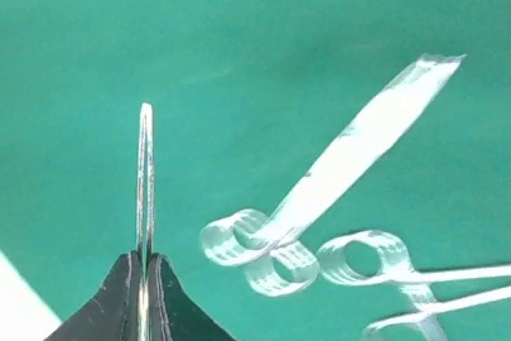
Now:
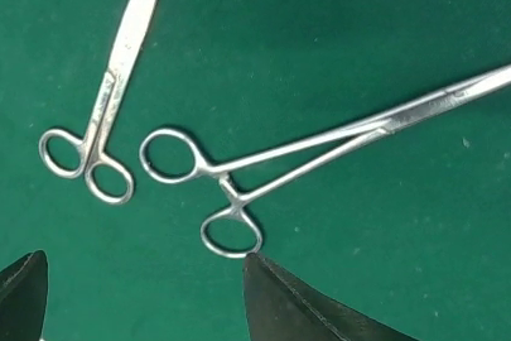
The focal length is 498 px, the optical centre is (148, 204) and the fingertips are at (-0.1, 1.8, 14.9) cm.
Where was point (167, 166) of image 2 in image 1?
[355, 266]
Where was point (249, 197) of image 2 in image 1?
[444, 307]
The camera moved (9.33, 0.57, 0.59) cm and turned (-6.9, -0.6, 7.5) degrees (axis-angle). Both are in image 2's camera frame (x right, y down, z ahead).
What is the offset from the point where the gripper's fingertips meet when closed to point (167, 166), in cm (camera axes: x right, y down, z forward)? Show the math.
In image 1: (355, 266)
Lens distortion: small
Without the rotation = (355, 266) rotated by (6.9, 0.6, -7.5) degrees = (363, 178)
Shift in x = 363 - 167 = 196 px
Pixels from centre = 363 - 148 = 215 px
Depth = (focal length * move right - pixels from centre * move ahead) / shift = (498 * 9.33 - 215 * 0.59) / 196 = (4646.34 - 126.85) / 196 = 4519.49 / 196 = 23.1 cm
Right of the camera = (x - centre x) * depth / focal length = (167 - 148) * 23.1 / 498 = 0.9 cm
Down from the camera = (y - centre y) * depth / focal length = (166 - 204) * 23.1 / 498 = -1.8 cm
From the fingertips = (right, down, depth) - fingertips = (0.9, -1.8, 23.1) - (-0.1, 1.8, 14.9) = (1.0, -3.6, 8.2) cm
Would closing now pinch that exact spot? no
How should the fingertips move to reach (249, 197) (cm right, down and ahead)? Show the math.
In image 1: (444, 307)
Lens distortion: small
Without the rotation = (444, 307) rotated by (6.9, 0.6, -7.5) degrees = (454, 207)
Shift in x = 454 - 249 = 205 px
Pixels from centre = 454 - 148 = 306 px
Depth = (focal length * move right - pixels from centre * move ahead) / shift = (498 * 9.33 - 306 * 0.59) / 205 = (4646.34 - 180.54) / 205 = 4465.8 / 205 = 21.8 cm
Right of the camera = (x - centre x) * depth / focal length = (249 - 148) * 21.8 / 498 = 4.4 cm
Down from the camera = (y - centre y) * depth / focal length = (197 - 204) * 21.8 / 498 = -0.3 cm
From the fingertips = (right, down, depth) - fingertips = (4.4, -0.3, 21.8) - (-0.1, 1.8, 14.9) = (4.5, -2.1, 6.9) cm
Would closing now pinch that exact spot? no
